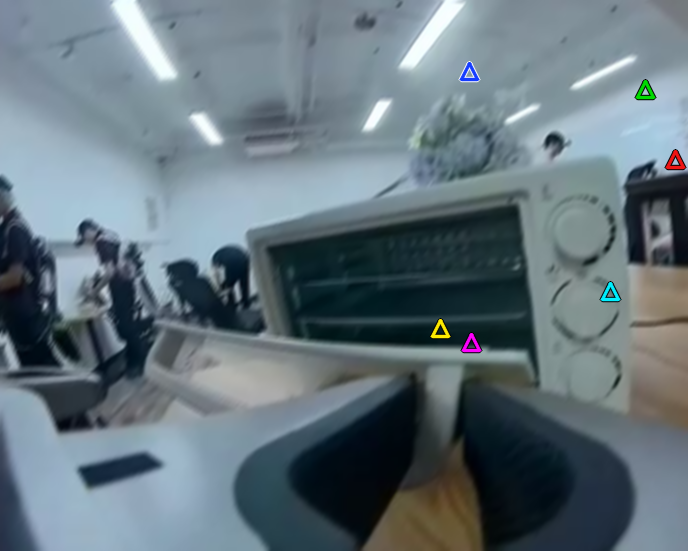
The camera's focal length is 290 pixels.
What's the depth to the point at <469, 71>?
4.02 m
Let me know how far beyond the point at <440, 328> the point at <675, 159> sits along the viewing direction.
2.10 m
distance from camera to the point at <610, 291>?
0.16 m
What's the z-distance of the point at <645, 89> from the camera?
2.51 m
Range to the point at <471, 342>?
0.28 m
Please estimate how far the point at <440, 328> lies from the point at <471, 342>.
0.04 m
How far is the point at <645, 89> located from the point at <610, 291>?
5.90 m
